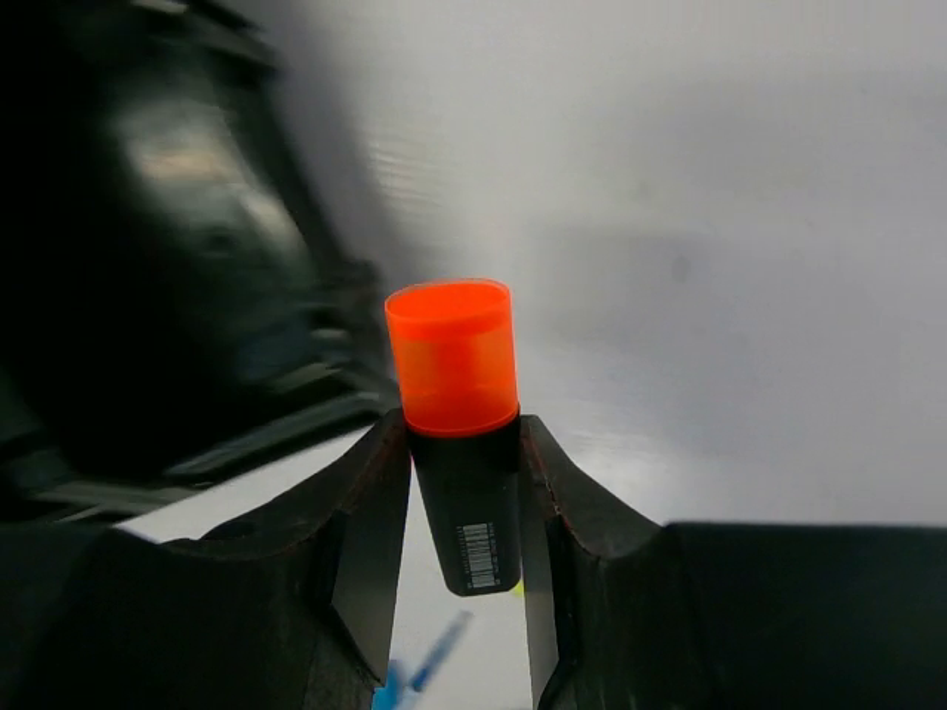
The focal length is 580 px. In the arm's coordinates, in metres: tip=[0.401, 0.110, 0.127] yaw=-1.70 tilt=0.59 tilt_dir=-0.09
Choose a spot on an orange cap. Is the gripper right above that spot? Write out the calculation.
Orange cap: pixel (450, 355)
Spot straight below the gripper: (463, 425)
Gap right in the image ≈ -0.001 m
Gap up in the image ≈ 0.025 m
Image right, in the arm's axes = (cos(yaw), sin(yaw)) = (cos(-1.70), sin(-1.70)) = (-0.129, -0.992)
Image up, in the arm's axes = (-sin(yaw), cos(yaw)) = (0.992, -0.129)
Move = gap right · image right + gap up · image up = -0.001 · (-0.129, -0.992) + 0.025 · (0.992, -0.129) = (0.025, -0.002) m
New position = tip + move = (0.401, 0.110) + (0.025, -0.002) = (0.426, 0.108) m
Length of the move = √(0.025² + (-0.002)²) = 0.025 m
Lined up (within 0.02 m)? 0.025 ≥ 0.02, so no
